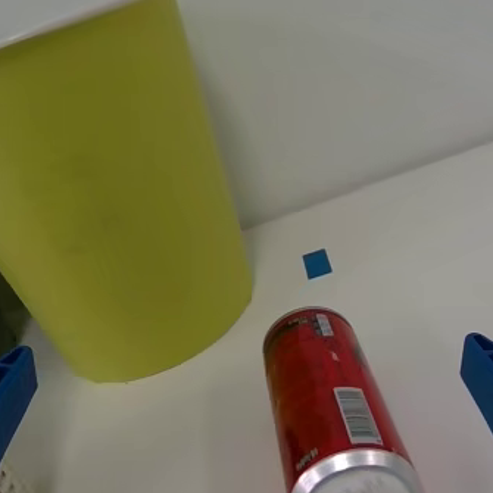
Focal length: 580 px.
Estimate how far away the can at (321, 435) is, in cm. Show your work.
Actual size ≈ 5.0 cm
Endpoints: (279, 454), (386, 407)
Size in the image = √((386 − 279)² + (454 − 407)²) = 117 px
Depth = focal length × actual size / size in the image = 580 × 5.0 / 117 = 24.8 cm
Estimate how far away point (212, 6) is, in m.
0.468
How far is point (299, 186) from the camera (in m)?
0.539
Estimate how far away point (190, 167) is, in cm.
36.9
